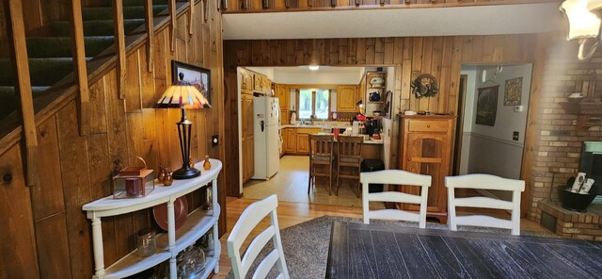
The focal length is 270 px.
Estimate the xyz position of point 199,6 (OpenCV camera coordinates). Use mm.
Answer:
(-912, -1201, 2451)

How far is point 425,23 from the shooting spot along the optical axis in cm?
301

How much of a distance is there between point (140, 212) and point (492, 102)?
15.8ft

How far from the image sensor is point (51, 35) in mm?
2318

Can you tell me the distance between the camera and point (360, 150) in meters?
4.21

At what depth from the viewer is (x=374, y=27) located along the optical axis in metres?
3.18

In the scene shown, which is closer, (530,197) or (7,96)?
(7,96)

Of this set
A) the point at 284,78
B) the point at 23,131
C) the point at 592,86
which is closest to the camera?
the point at 23,131

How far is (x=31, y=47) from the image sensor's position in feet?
6.57

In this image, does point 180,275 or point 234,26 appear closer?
point 180,275

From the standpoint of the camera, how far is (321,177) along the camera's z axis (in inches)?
199

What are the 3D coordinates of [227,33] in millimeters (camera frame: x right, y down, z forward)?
(-952, -1365, 3504)

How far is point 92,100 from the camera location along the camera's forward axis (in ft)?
4.66

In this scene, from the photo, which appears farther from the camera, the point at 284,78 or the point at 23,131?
the point at 284,78

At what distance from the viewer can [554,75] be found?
3176 mm

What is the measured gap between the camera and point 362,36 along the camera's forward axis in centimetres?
347

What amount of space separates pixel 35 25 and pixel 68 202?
202 cm

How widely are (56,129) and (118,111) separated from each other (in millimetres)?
345

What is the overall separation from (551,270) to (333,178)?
12.1 feet

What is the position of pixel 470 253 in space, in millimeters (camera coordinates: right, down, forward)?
(807, 539, 1292)

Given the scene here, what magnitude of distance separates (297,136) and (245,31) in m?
4.53

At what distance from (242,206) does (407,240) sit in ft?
9.28

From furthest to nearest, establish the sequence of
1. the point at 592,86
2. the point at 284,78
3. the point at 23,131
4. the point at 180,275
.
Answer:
1. the point at 284,78
2. the point at 592,86
3. the point at 180,275
4. the point at 23,131
